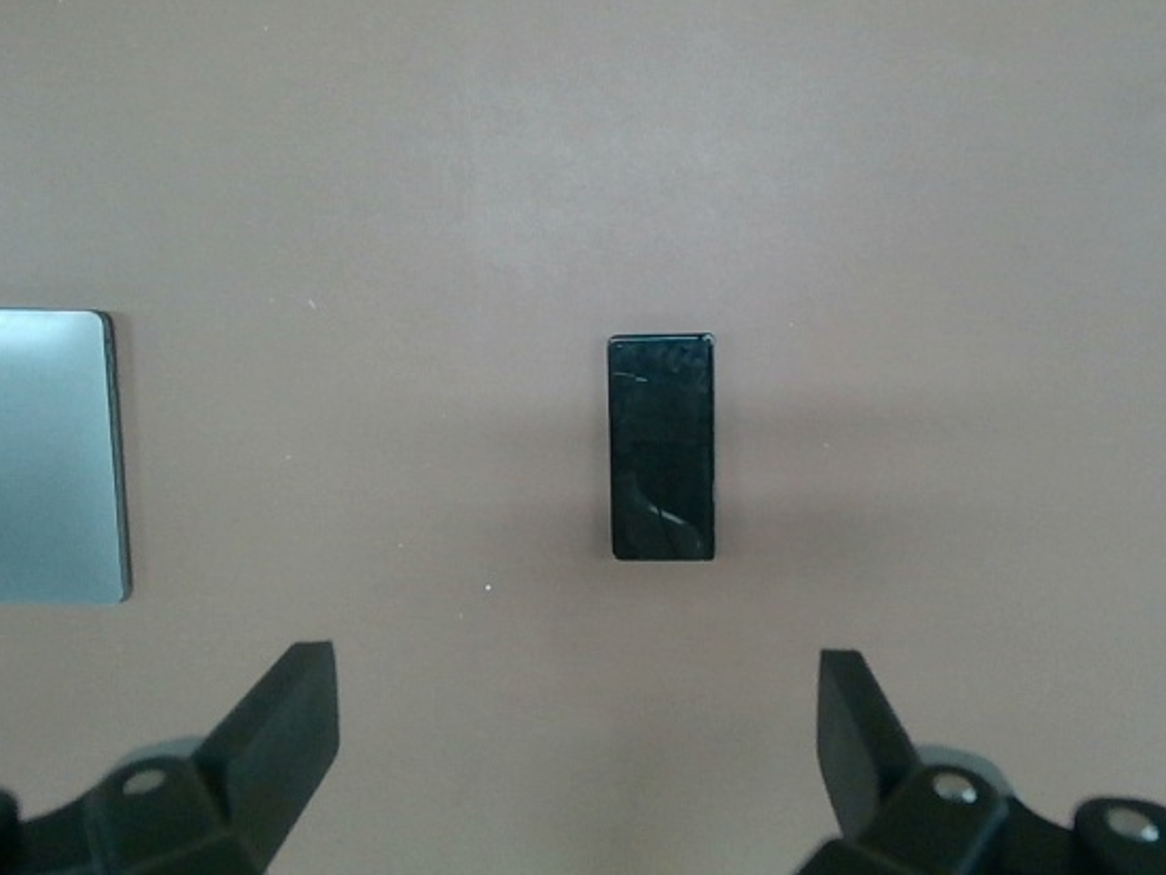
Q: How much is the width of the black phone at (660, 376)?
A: approx. 69 mm
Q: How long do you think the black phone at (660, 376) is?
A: approx. 155 mm
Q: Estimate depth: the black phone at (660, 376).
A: approx. 554 mm
